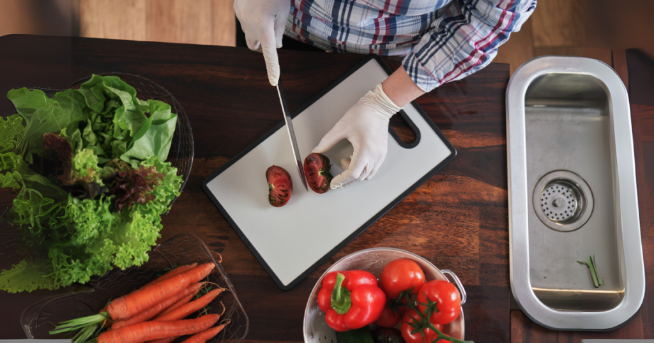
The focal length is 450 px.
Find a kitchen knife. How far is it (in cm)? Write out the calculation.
Position in the image: (292, 134)
Opposite edges: (278, 81), (307, 190)
Apparent span = √((307 − 278)² + (190 − 81)²) = 113 px
Real span ≈ 18.2 cm
Distance = focal length × real span ÷ apparent span = 450 × 18.2 ÷ 113 = 72.5 cm
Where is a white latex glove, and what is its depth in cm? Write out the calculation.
Position in the image: (362, 137)
Opposite edges: (337, 188), (380, 83)
Apparent span = √((380 − 337)² + (188 − 83)²) = 113 px
Real span ≈ 18.1 cm
Distance = focal length × real span ÷ apparent span = 450 × 18.1 ÷ 113 = 72.1 cm
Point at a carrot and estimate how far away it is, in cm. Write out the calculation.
Position in the image: (138, 299)
Opposite edges: (50, 333), (214, 265)
Apparent span = √((214 − 50)² + (333 − 265)²) = 178 px
Real span ≈ 26.5 cm
Distance = focal length × real span ÷ apparent span = 450 × 26.5 ÷ 178 = 67.0 cm
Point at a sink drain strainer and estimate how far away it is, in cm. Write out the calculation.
Position in the image: (562, 201)
Opposite edges: (545, 175), (580, 227)
Apparent span = √((580 − 545)² + (227 − 175)²) = 63 px
Real span ≈ 12.0 cm
Distance = focal length × real span ÷ apparent span = 450 × 12.0 ÷ 63 = 85.7 cm
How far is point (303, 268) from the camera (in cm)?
69.8
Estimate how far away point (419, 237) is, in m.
0.712
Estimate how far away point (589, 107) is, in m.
0.855
